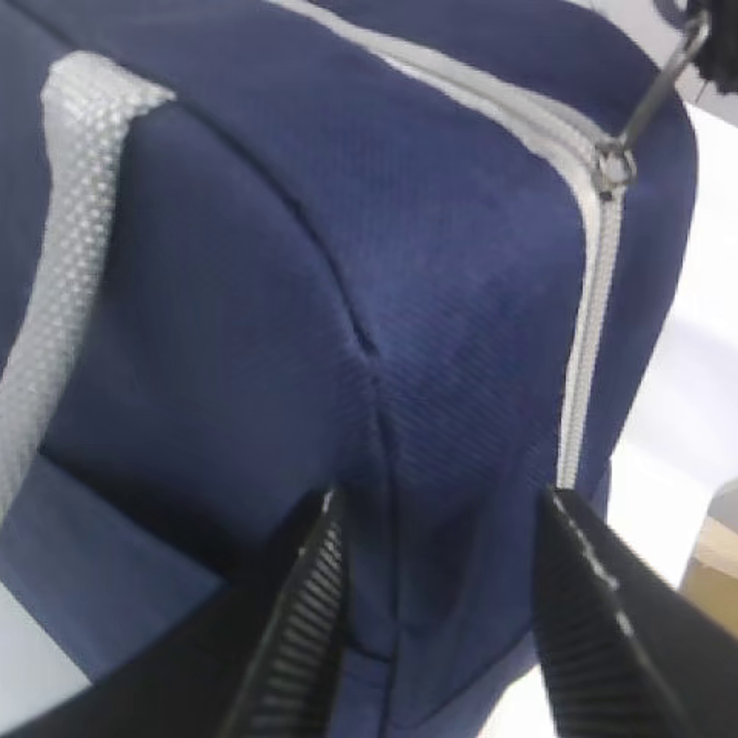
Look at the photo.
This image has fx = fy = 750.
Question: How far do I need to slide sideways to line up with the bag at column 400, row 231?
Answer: Left by 0.7 centimeters

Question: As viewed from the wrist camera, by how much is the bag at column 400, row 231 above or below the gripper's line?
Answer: Up by 5.3 centimeters

